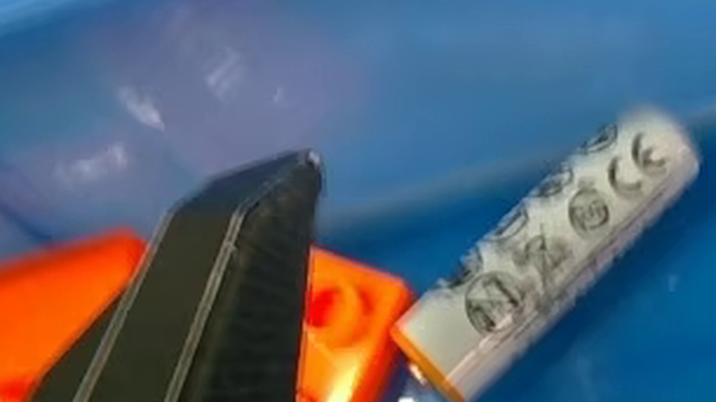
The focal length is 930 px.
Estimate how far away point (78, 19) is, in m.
0.11
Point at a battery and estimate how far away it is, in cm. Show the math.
Position in the image: (517, 280)
Opposite edges: (421, 374), (679, 125)
Size in pixels = sqrt((679 - 421)^2 + (374 - 125)^2) = 359 px
True size: about 5.4 cm
Depth = focal length * true size / size in pixels = 930 * 5.4 / 359 = 14.0 cm
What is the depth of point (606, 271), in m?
0.14
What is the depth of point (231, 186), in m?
0.09
